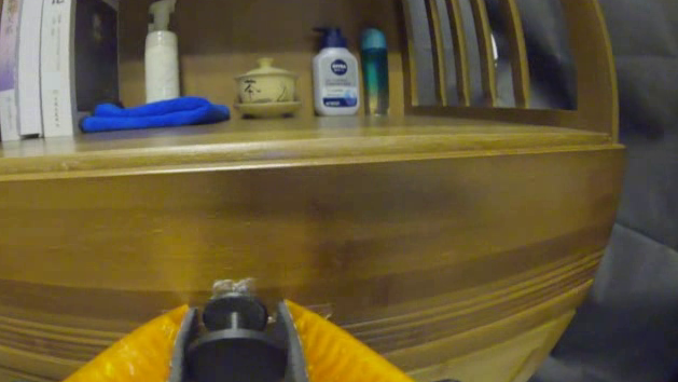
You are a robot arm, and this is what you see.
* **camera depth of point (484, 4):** 11.7 in
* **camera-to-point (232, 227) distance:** 5.0 in
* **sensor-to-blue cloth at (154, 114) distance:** 11.5 in
